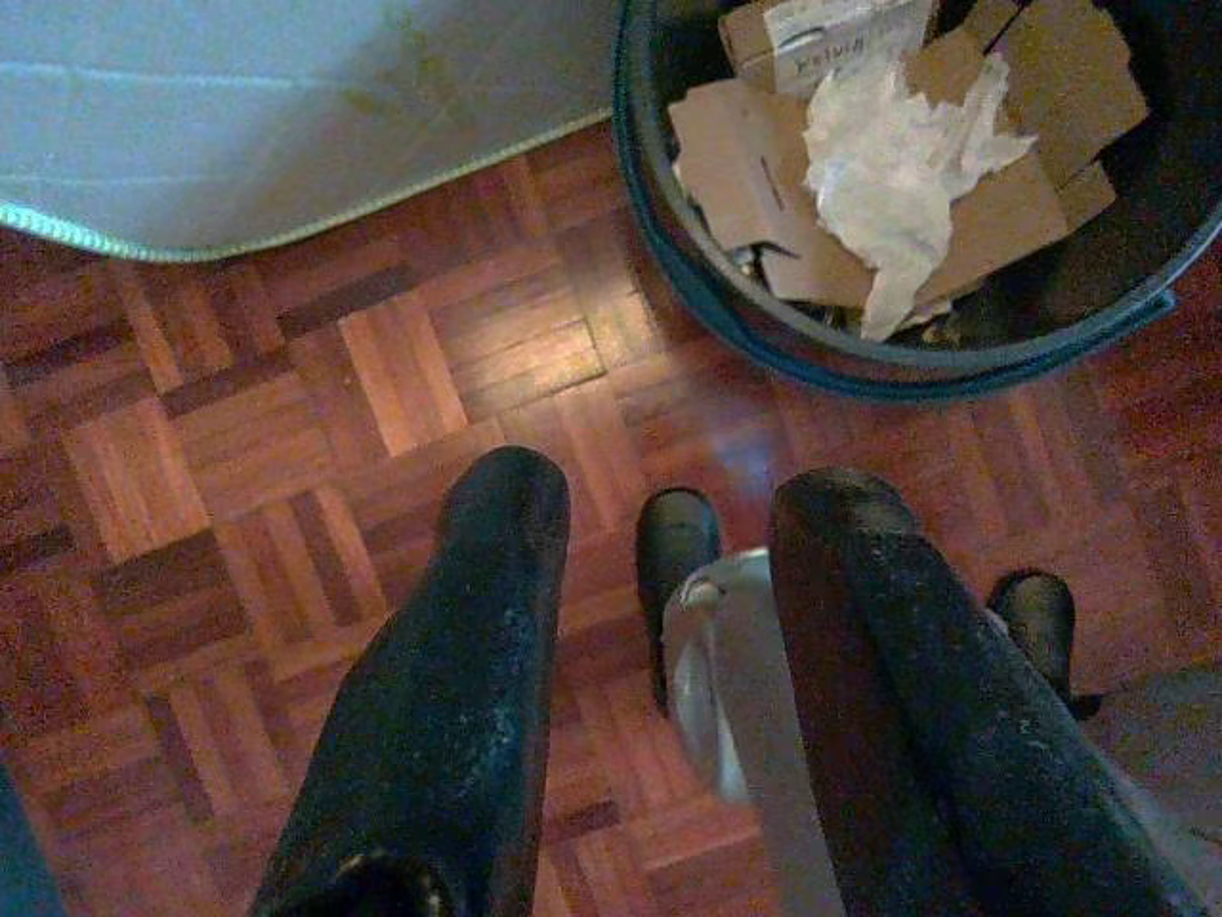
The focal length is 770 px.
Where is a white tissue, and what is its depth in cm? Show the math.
Position in the image: (892, 157)
Edges: (821, 219), (1033, 142)
Span in the image = sqrt((1033 - 821)^2 + (219 - 142)^2) = 226 px
Real span: about 12.5 cm
Distance = focal length * real span / span in the image = 770 * 12.5 / 226 = 42.6 cm
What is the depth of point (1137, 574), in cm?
61.7
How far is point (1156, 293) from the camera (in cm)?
32.9
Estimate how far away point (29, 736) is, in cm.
66.8
